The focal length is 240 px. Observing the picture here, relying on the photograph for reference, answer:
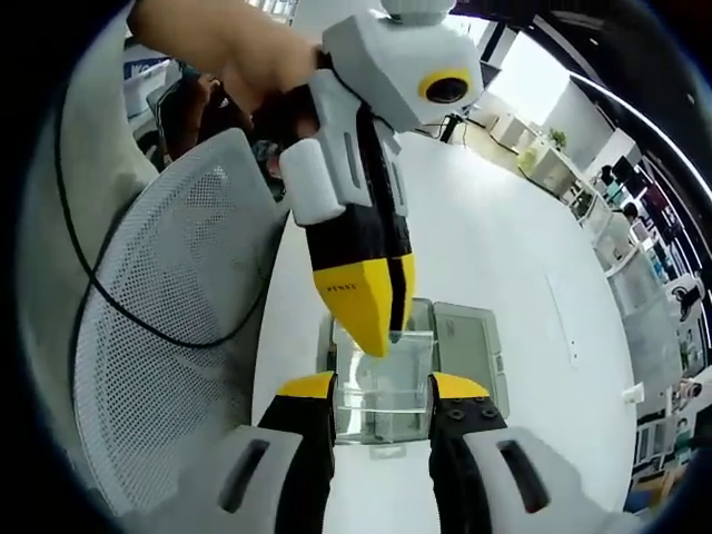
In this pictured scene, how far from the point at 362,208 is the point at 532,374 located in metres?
0.41

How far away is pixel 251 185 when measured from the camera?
0.26 metres

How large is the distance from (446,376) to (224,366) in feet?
0.80

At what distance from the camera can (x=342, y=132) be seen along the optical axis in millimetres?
83

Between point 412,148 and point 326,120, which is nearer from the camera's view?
point 326,120

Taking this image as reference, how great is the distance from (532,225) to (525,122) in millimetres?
4146

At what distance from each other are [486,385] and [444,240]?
0.842 feet

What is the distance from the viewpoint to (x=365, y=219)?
88mm

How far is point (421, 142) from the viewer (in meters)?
0.64

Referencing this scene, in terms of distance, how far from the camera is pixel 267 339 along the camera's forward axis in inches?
9.61

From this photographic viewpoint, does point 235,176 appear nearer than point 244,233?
Yes

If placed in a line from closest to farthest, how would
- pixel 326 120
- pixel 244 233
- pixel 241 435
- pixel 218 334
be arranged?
pixel 241 435 → pixel 326 120 → pixel 218 334 → pixel 244 233

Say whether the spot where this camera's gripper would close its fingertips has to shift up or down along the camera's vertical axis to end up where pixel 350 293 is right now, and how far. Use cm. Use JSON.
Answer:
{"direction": "up", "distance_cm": 4.7}

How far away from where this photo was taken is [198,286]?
0.20 metres

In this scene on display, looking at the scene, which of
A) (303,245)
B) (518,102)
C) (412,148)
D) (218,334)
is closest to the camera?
(218,334)

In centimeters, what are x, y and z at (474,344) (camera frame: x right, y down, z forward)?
(13.8, 9.8, 28.9)

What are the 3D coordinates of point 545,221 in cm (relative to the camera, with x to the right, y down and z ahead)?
(59.0, -17.1, 63.5)

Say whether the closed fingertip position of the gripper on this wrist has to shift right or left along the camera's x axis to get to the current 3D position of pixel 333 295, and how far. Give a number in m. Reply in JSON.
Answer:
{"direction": "left", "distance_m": 0.026}

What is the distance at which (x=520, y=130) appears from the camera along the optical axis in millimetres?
3024

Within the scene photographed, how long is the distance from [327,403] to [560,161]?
13.807 feet

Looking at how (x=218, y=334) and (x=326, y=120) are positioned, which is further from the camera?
(x=218, y=334)

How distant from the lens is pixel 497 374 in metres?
0.27

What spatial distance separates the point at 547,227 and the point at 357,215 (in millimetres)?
804

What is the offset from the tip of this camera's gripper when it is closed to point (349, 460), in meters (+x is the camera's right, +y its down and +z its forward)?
(-0.036, 0.148, 0.066)

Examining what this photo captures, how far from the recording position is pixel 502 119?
318.5cm

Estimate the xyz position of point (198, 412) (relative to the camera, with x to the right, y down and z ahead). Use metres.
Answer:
(-0.180, 0.145, 0.160)

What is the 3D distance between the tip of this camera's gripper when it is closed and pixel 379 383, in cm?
1.9
